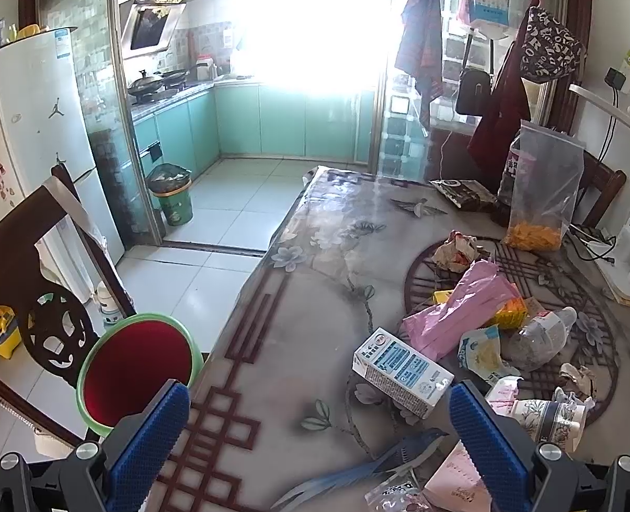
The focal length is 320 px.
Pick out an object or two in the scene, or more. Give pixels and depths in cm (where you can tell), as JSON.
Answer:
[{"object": "refrigerator", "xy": [31, 141]}, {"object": "green bin", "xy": [173, 193], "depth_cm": 186.3}]

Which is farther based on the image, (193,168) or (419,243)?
(193,168)

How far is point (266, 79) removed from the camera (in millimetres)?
2405

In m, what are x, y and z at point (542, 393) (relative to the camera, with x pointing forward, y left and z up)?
(0.330, -0.315, -0.178)

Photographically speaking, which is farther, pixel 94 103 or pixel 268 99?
pixel 268 99

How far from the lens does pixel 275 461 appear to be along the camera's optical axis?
28.3 centimetres

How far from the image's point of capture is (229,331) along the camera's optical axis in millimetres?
422

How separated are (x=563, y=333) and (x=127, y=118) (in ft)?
6.142

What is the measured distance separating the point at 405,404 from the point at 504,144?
1.116 metres

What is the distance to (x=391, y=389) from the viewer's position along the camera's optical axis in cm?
33.2

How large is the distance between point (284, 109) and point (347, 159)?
2.302ft

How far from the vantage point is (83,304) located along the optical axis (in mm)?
1451

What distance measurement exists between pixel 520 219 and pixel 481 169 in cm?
66.3

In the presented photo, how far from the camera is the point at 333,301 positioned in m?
0.468

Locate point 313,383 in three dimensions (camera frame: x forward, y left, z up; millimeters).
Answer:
(360, 2, -151)

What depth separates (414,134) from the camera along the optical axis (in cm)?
120.5

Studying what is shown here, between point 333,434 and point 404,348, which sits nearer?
point 333,434

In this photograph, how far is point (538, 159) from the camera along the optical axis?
0.515m
